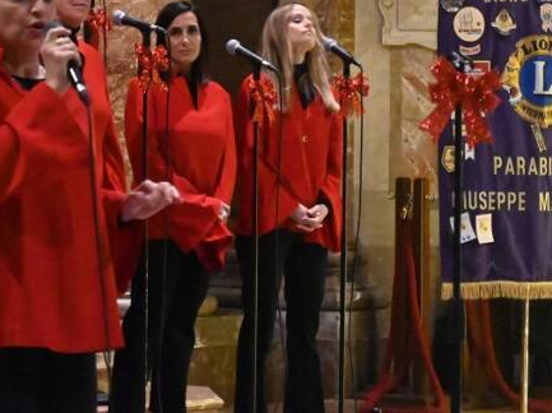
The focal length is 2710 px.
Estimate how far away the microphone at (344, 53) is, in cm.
965.0
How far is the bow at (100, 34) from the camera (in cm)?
980.0
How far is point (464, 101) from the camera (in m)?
5.760
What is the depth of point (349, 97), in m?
9.610
